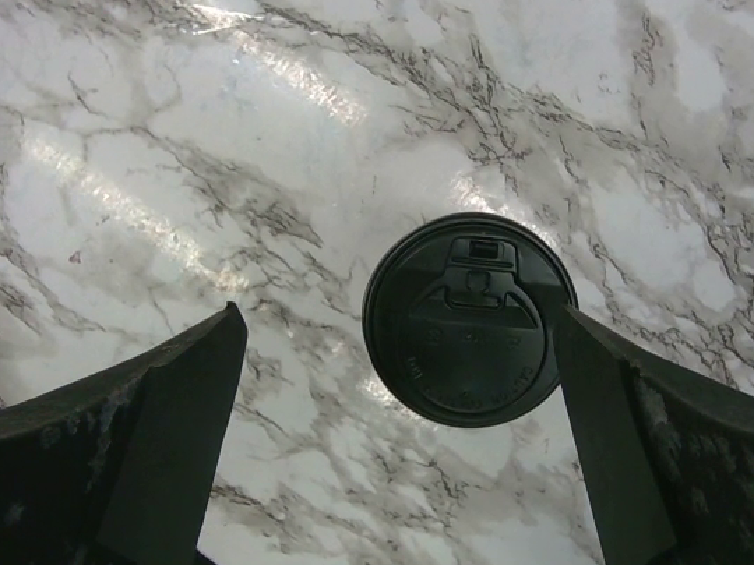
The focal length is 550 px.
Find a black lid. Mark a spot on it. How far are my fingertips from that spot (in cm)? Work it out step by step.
Where the fingertips would meet: at (397, 323), depth ≈ 14.9 cm
Black lid: at (464, 297), depth ≈ 22.1 cm
Forward = object depth - fingertip depth = 22.1 - 14.9 = 7.2 cm
Right of the fingertips ≈ 2.4 cm
Down from the fingertips ≈ -0.1 cm
Distance = sqrt(forward^2 + right^2 + down^2) = sqrt(7.2^2 + 2.4^2 + (-0.1)^2) = 7.6 cm
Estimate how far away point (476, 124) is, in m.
0.33
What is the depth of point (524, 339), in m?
0.22
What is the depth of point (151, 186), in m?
0.34
